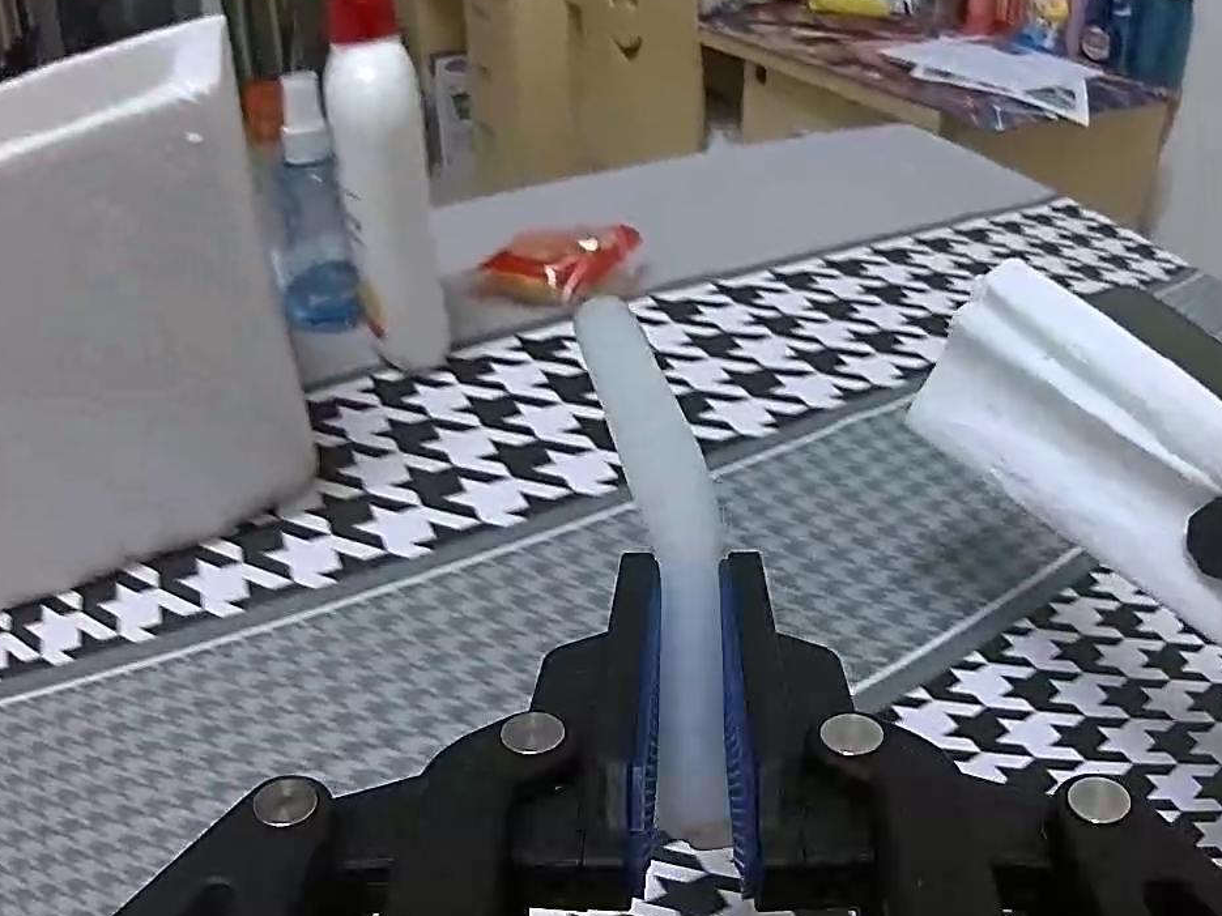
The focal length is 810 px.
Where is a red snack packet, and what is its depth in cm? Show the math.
Position in the image: (546, 264)
Edge pixels: (477, 272), (628, 262)
Apparent size = sqrt((628 - 477)^2 + (272 - 262)^2) = 151 px
Real size ≈ 7.8 cm
Distance from the camera = focal length * real size / apparent size = 810 * 7.8 / 151 = 41.8 cm
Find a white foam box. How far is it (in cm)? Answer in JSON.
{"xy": [30, 316], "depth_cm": 18.1}
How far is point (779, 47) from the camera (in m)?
0.920
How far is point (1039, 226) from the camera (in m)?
0.509
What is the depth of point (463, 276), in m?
0.424
